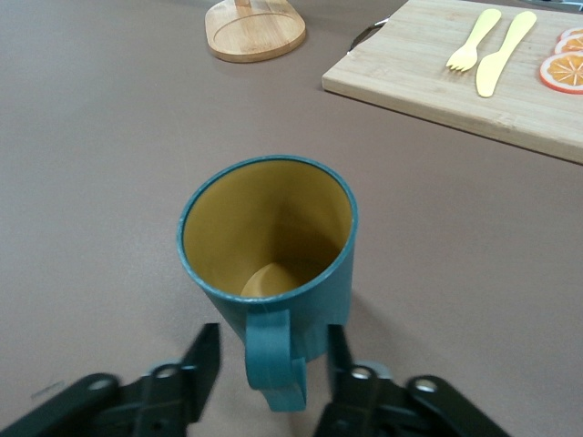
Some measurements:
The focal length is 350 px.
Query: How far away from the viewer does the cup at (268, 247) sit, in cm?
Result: 24.1 cm, roughly.
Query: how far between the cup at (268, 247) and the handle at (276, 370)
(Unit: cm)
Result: It's about 11.5 cm.
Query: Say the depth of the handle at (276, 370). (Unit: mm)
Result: It's roughly 134 mm from the lens.
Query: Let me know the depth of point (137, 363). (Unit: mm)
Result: The depth is 224 mm.
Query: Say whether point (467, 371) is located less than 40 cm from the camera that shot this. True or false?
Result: True
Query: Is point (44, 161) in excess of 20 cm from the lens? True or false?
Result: True
